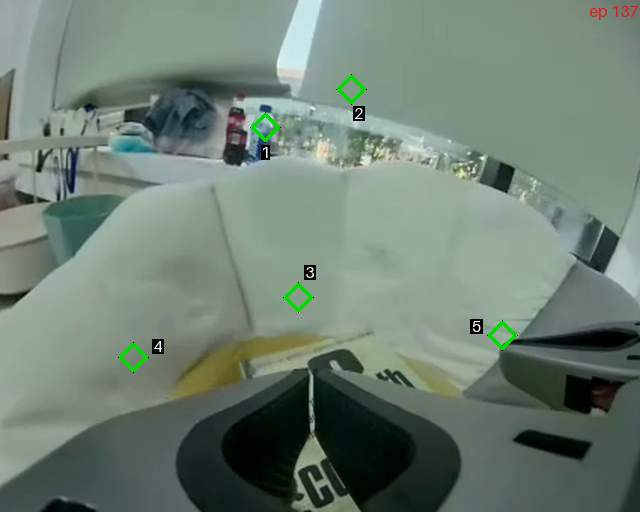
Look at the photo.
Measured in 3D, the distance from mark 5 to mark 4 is 46.0 centimeters.
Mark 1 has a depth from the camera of 65.4 centimeters.
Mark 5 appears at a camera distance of 28.1 centimeters.
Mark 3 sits 34.5 centimeters from the camera.
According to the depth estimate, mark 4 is 16.3 centimeters from the camera.
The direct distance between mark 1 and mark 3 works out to 58.2 centimeters.
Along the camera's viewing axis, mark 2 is 66.3 centimeters out.
